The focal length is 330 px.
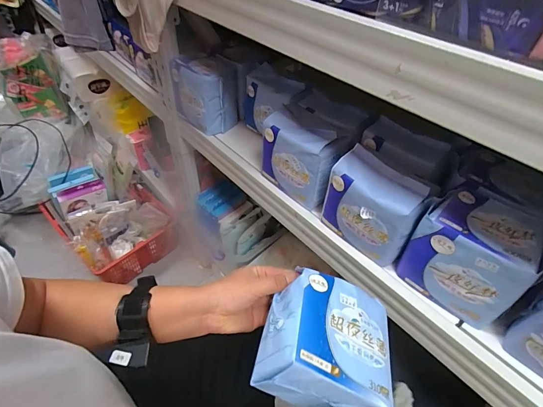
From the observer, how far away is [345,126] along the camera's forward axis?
1.719ft

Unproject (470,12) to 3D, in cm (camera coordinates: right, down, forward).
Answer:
(15.8, -15.2, 26.6)

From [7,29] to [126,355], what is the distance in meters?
1.658

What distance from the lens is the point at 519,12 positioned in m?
0.243

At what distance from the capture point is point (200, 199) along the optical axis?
2.982ft

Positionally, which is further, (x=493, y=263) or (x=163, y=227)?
(x=163, y=227)

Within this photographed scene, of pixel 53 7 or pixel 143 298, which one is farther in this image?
pixel 53 7

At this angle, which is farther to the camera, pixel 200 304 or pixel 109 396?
pixel 200 304

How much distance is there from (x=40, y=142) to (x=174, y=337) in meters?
1.082

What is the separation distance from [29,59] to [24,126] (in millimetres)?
240

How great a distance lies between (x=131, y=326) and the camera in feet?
1.195

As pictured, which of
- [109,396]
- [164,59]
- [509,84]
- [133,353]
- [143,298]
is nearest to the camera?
[509,84]

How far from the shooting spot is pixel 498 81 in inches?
10.05

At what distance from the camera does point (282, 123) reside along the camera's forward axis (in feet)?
1.705

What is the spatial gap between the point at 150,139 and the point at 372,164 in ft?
3.179

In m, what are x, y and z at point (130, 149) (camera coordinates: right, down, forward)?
(-0.491, -0.188, 1.123)

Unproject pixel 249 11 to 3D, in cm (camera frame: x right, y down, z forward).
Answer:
(-2.8, -24.7, 42.0)

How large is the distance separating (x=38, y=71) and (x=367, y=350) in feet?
4.573

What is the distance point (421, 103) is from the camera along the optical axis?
30.7 centimetres

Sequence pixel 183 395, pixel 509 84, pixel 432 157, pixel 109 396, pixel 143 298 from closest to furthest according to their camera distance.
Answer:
pixel 509 84, pixel 109 396, pixel 143 298, pixel 432 157, pixel 183 395

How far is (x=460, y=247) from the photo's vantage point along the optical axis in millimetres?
368

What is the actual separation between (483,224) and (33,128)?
137.5 cm

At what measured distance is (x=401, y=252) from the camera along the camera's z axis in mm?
445
